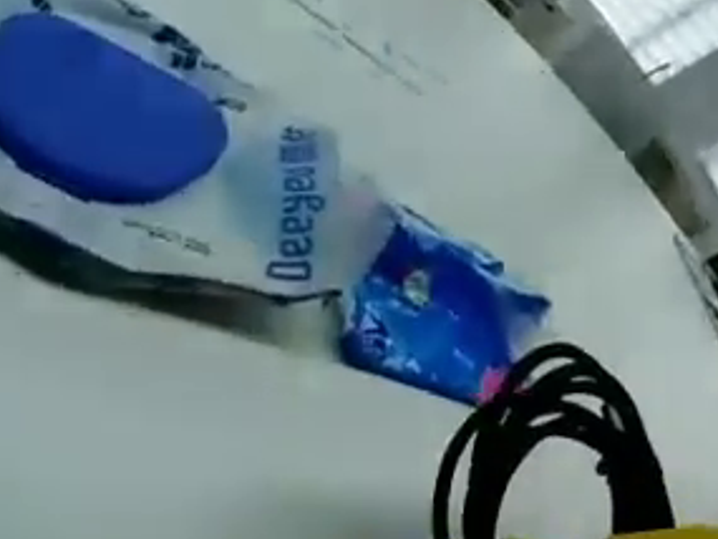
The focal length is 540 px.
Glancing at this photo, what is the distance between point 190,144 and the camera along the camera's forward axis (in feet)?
0.647

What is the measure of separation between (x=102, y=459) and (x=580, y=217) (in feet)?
1.853

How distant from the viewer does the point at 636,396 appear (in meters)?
0.427

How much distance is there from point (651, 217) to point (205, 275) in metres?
1.073

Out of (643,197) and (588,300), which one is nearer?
(588,300)

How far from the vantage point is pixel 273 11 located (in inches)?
12.73

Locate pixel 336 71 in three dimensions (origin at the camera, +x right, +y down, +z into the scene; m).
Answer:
(-0.020, -0.131, 0.341)

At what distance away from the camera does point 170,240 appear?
6.77 inches

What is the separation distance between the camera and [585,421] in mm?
164

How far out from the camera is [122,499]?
130 millimetres

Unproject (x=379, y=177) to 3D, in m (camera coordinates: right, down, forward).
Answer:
(0.011, -0.054, 0.310)

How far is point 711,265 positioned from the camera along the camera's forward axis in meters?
1.377

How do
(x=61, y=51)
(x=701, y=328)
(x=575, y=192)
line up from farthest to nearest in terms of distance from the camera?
(x=701, y=328) > (x=575, y=192) > (x=61, y=51)

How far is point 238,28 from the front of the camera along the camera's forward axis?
0.287 m

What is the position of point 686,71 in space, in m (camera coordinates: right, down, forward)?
(1.910, -1.267, 2.647)

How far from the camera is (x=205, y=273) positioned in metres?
0.170

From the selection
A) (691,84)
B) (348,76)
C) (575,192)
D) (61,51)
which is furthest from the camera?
(691,84)

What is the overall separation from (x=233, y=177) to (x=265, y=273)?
47mm

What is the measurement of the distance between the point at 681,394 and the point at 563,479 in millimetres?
382

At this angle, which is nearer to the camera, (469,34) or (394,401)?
(394,401)

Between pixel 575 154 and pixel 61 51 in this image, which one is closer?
pixel 61 51

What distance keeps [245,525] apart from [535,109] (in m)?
0.672

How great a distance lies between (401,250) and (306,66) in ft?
0.492
